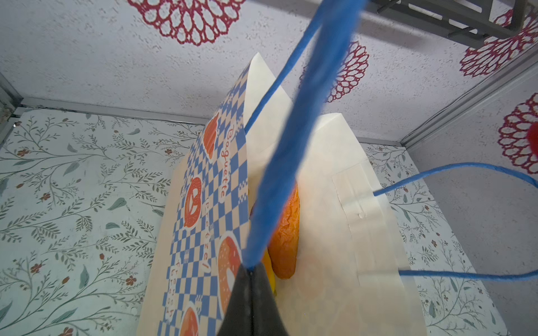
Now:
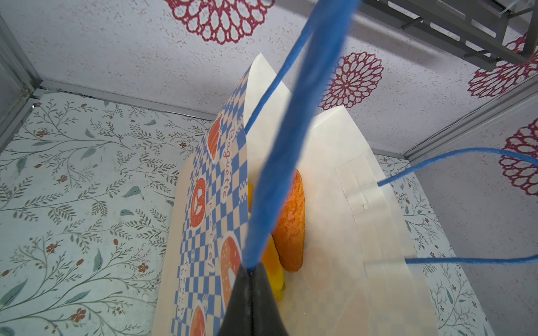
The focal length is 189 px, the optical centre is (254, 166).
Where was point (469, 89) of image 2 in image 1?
[461, 69]
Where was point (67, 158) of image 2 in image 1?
[49, 175]
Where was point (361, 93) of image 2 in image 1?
[348, 83]
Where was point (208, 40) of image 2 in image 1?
[183, 42]
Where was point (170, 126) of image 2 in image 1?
[154, 133]
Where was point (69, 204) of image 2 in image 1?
[53, 222]
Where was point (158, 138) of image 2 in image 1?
[142, 147]
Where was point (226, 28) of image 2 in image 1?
[200, 29]
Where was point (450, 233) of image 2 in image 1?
[452, 219]
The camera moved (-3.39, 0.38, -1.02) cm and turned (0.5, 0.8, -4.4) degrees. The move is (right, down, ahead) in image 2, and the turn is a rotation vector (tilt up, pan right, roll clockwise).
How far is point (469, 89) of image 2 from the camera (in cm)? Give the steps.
Same point in image 1: (461, 69)
Lens distortion: small, but non-square pixels can throw off triangulation
Depth ≈ 53.5 cm
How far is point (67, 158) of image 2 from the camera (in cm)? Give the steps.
Same point in image 1: (49, 175)
Lens distortion: small
With the camera's turn undone = (49, 175) rotated by (-0.5, -0.8, 4.4) degrees = (43, 161)
Disparity in x = 43 - 67 = -24 px
Pixels from centre = 43 - 254 = -211 px
Depth = (focal length · move right - pixels from centre · move ahead) / disparity = (189 · (-3.39) - (-211) · (-1.02)) / (-24) = (-640.71 - 215.22) / (-24) = -855.93 / (-24) = 35.7 cm
